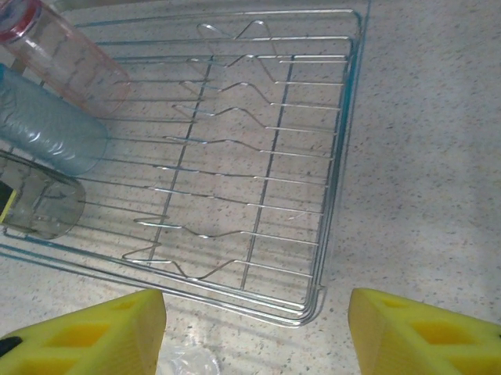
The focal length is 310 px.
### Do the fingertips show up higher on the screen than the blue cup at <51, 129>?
no

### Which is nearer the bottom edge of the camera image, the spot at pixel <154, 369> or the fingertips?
the spot at pixel <154, 369>

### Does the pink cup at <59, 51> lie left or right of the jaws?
left

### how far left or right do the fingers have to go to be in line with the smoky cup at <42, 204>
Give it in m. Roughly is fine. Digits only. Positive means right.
-0.25

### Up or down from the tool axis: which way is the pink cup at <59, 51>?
up

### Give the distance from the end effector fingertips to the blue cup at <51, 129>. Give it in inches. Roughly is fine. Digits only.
13

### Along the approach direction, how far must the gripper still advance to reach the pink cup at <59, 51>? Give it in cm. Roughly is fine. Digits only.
30

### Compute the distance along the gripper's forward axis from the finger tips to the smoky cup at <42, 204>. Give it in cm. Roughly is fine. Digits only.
25

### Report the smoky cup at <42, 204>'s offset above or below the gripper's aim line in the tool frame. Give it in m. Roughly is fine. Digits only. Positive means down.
0.10

